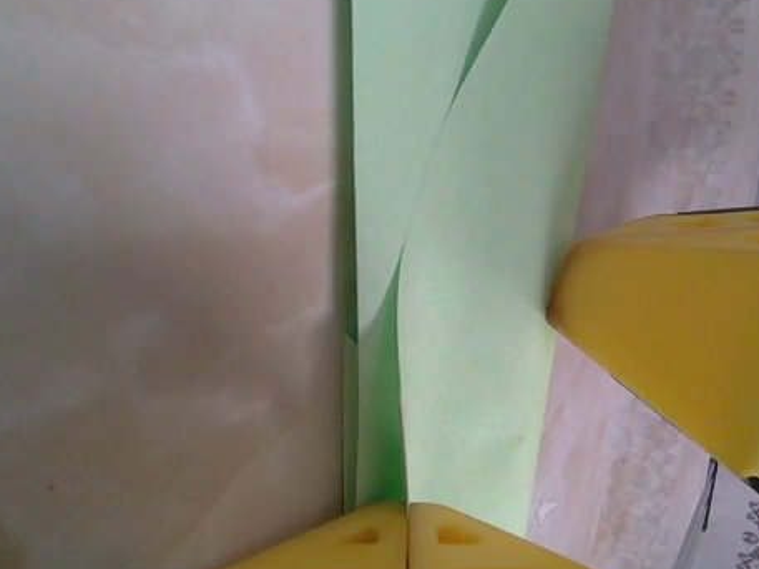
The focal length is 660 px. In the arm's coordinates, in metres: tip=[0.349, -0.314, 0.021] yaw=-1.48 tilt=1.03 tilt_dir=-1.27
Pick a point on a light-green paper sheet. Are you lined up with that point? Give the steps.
Light-green paper sheet: pixel (475, 48)
Going straight down, the gripper lands at: (361, 519)
Error right in the image ~ 0.024 m
Error up in the image ~ 0.067 m
Image right, in the arm's axes = (cos(yaw), sin(yaw)) = (cos(-1.48), sin(-1.48)) = (0.091, -0.996)
Image up, in the arm's axes = (-sin(yaw), cos(yaw)) = (0.996, 0.091)
Move = error right * image right + error up * image up = 0.024 * (0.091, -0.996) + 0.067 * (0.996, 0.091) = (0.069, -0.018) m
Target = tip + move = (0.349, -0.314) + (0.069, -0.018) = (0.418, -0.332) m
Length of the move = sqrt(0.069**2 + (-0.018)**2) = 0.071 m
Lined up (within 0.02 m)? 0.071 >= 0.02, so no
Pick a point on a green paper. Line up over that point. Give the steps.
Green paper: pixel (495, 211)
Going straight down, the gripper lands at: (361, 519)
Error right in the image ~ 0.029 m
Error up in the image ~ 0.043 m
Image right, in the arm's axes = (cos(yaw), sin(yaw)) = (cos(-1.48), sin(-1.48)) = (0.091, -0.996)
Image up, in the arm's axes = (-sin(yaw), cos(yaw)) = (0.996, 0.091)
Move = error right * image right + error up * image up = 0.029 * (0.091, -0.996) + 0.043 * (0.996, 0.091) = (0.045, -0.025) m
Target = tip + move = (0.349, -0.314) + (0.045, -0.025) = (0.394, -0.339) m
Length of the move = sqrt(0.045**2 + (-0.025)**2) = 0.051 m
Lined up already (within 0.02 m)? 0.051 >= 0.02, so no
